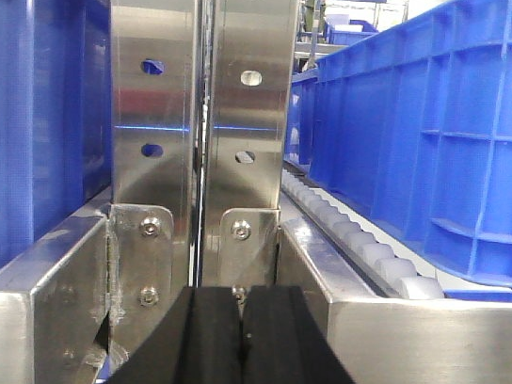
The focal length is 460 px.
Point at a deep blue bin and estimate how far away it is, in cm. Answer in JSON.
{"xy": [428, 141], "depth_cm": 30.2}
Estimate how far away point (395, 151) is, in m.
0.352
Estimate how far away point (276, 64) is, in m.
0.276
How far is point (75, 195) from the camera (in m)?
0.324
